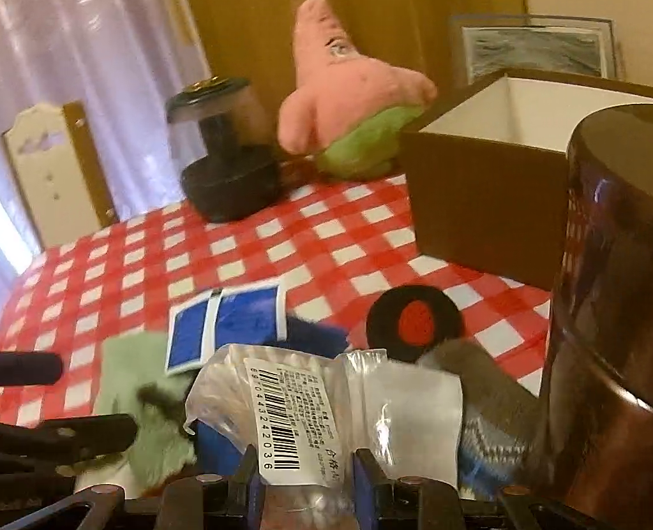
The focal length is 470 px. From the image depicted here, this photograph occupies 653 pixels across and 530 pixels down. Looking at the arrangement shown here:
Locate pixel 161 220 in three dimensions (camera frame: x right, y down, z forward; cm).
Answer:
(-21.9, -6.5, 61.5)

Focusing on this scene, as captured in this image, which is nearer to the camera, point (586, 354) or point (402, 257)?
point (586, 354)

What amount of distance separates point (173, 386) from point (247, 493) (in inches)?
8.09

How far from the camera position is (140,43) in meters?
1.220

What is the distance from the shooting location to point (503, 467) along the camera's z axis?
8.20 inches

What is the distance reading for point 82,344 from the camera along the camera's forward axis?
0.417 m

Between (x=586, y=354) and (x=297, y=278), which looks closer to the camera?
(x=586, y=354)

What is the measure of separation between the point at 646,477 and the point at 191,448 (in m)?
0.225

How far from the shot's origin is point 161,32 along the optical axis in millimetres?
1236

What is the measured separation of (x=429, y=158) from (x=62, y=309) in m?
0.416

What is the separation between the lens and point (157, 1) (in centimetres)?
118.7

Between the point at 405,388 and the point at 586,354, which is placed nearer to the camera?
the point at 586,354

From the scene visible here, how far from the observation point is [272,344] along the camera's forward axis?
0.256m

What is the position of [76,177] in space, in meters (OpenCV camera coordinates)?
(-0.523, -0.204, 0.911)

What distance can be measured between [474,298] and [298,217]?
0.236m

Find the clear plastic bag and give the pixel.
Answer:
(311, 408)

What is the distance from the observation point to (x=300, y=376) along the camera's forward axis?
146 millimetres

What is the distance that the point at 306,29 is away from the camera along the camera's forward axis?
55.6 centimetres
